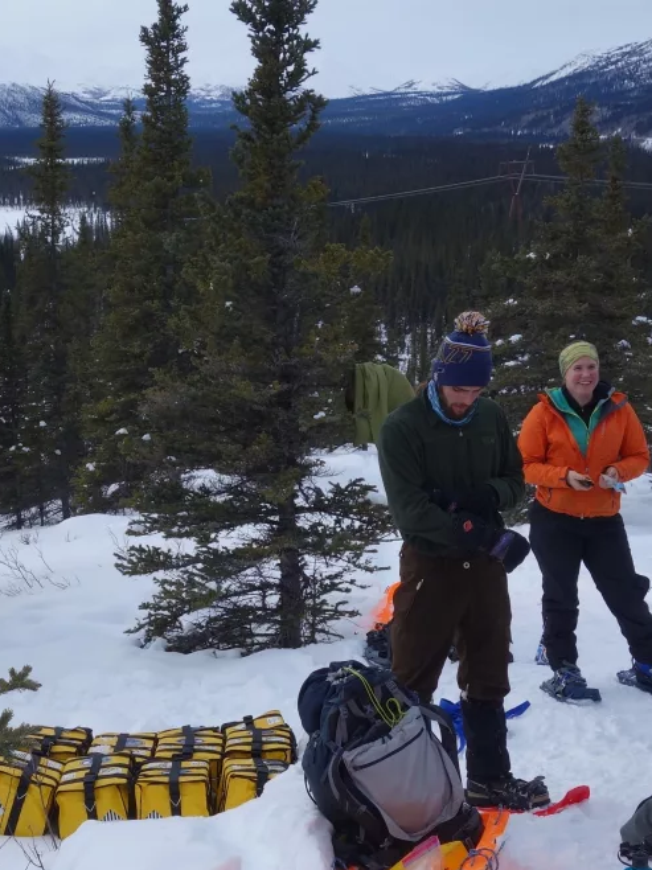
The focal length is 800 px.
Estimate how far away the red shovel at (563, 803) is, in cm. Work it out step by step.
Endpoints: (533, 814), (590, 790)
Physical size ≈ 33.2 cm
Size in the image = √((590 − 533)² + (814 − 790)²) = 62 px
Distance = focal length × physical size / size in the image = 800 × 33.2 / 62 = 428.4 cm
